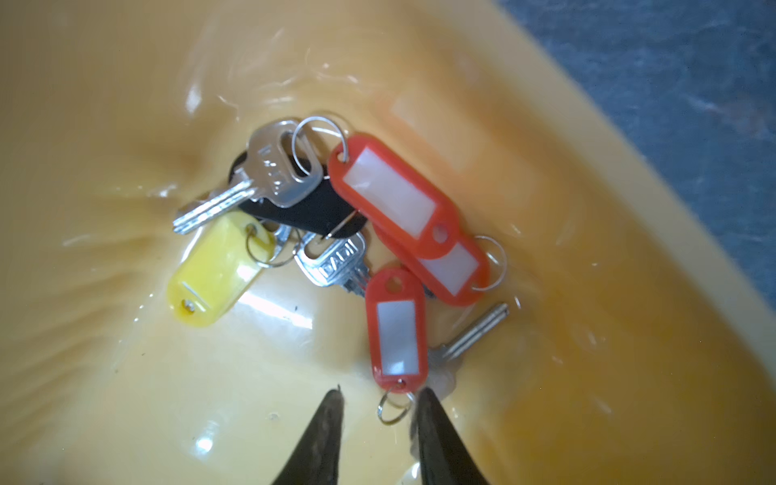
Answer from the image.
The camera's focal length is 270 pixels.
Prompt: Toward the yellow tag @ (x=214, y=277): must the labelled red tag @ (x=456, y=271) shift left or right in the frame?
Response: Left

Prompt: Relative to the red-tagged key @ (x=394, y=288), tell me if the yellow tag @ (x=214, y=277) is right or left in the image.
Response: Left

